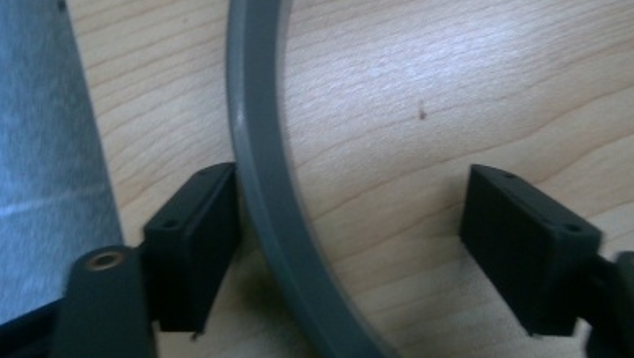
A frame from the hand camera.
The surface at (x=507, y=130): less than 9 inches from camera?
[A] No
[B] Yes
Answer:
B
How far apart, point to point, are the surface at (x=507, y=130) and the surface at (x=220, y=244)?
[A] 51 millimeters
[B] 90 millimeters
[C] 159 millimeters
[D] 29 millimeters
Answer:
B
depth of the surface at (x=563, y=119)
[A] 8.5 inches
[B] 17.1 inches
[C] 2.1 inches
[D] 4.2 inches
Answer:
D
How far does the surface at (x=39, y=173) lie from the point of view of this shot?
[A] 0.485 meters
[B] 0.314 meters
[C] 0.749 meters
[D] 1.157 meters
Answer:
C
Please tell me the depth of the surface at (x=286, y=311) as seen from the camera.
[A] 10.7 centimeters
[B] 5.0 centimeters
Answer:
A
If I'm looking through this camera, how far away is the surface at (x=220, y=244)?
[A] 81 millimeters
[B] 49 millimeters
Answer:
A
